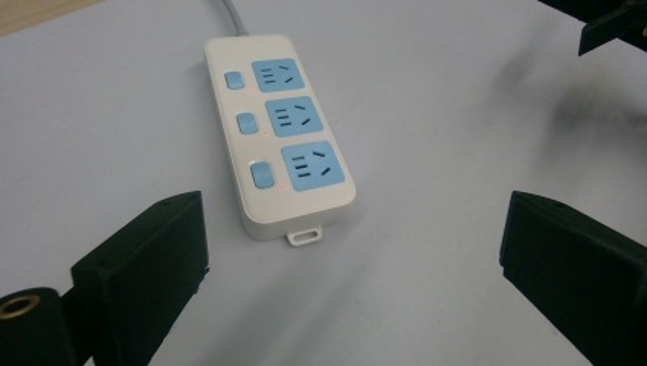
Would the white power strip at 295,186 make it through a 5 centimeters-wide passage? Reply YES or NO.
NO.
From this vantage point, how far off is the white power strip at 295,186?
206 millimeters.
